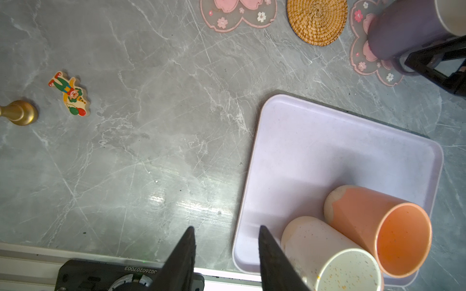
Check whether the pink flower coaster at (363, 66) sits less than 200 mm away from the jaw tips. no
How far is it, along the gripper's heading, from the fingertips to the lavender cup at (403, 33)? ~21.8 cm
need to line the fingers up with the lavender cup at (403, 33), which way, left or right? right
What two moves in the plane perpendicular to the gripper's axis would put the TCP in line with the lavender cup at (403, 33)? right 25.7 cm; up 11.5 cm
